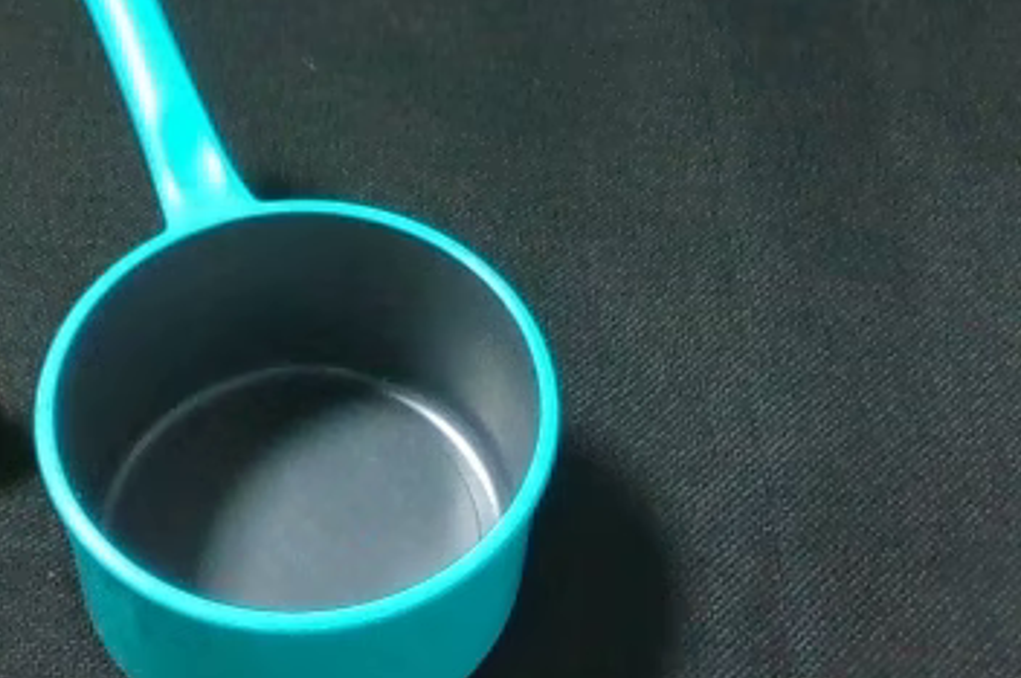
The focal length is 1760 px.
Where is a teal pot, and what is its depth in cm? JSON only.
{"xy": [300, 641], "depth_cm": 34.0}
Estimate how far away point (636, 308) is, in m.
0.473
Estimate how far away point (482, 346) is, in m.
0.414
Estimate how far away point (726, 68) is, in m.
0.539
